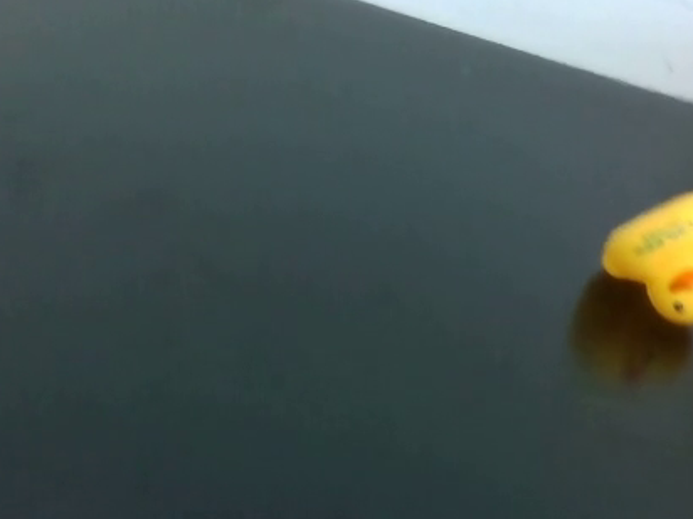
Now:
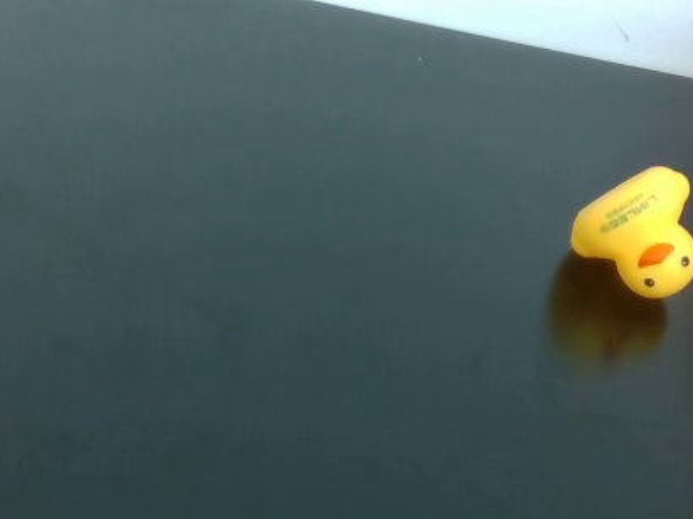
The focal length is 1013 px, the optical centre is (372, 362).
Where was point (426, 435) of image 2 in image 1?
[450, 434]
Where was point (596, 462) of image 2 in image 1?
[615, 476]
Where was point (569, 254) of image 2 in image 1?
[600, 273]
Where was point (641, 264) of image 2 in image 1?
[672, 289]
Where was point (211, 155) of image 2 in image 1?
[256, 143]
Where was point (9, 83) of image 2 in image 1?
[64, 54]
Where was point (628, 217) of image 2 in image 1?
[664, 241]
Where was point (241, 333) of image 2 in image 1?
[275, 317]
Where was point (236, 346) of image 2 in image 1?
[270, 330]
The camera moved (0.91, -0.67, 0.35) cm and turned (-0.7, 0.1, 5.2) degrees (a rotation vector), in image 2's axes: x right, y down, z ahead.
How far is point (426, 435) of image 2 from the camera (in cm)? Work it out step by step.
Match in image 1: (450, 434)
Lens distortion: small
Corrected for the turn = (450, 434) rotated by (0.7, -0.1, -5.2) degrees = (454, 414)
Disparity in x = 454 - 426 = 28 px
Pixels from centre = 454 - 372 = 82 px
Depth = (focal length · move right - pixels from centre · move ahead) / disparity = (1013 · 0.91 - 82 · 0.35) / 28 = (921.83 - 28.7) / 28 = 893.13 / 28 = 31.9 cm
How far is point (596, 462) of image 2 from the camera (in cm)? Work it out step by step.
Match in image 1: (615, 476)
Lens distortion: small
Corrected for the turn = (615, 476) rotated by (0.7, -0.1, -5.2) degrees = (622, 441)
Disparity in x = 622 - 596 = 26 px
Pixels from centre = 622 - 372 = 250 px
Depth = (focal length · move right - pixels from centre · move ahead) / disparity = (1013 · 0.91 - 250 · 0.35) / 26 = (921.83 - 87.5) / 26 = 834.33 / 26 = 32.1 cm
